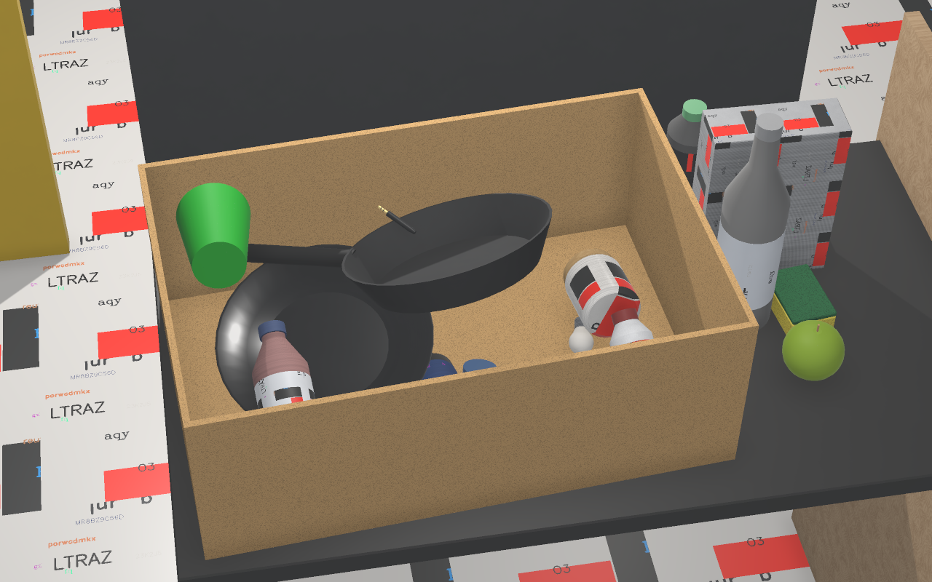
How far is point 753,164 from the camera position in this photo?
79.19 inches

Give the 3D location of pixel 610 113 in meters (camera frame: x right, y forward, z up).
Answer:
(0.173, 2.153, 0.213)

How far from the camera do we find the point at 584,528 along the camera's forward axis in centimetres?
197.4

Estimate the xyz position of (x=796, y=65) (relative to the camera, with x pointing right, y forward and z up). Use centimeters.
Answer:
(50.4, 274.2, 34.4)

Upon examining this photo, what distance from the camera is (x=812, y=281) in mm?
2182

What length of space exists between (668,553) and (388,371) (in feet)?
3.635

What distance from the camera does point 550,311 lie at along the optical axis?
7.179 ft

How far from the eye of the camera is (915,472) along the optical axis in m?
2.021

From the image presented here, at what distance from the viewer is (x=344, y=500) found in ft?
6.281

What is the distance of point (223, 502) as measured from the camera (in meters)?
1.869

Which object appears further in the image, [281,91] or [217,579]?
[281,91]

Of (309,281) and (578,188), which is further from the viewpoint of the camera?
(578,188)

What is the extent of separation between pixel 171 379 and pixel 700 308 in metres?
0.620

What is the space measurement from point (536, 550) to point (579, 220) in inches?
34.75

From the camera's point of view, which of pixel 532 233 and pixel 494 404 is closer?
pixel 494 404

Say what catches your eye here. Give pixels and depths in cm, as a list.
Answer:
- plug [398, 220]: 207.2 cm
- bulb [580, 337]: 211.9 cm

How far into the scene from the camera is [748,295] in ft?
6.958

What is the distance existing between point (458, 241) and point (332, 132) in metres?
0.651
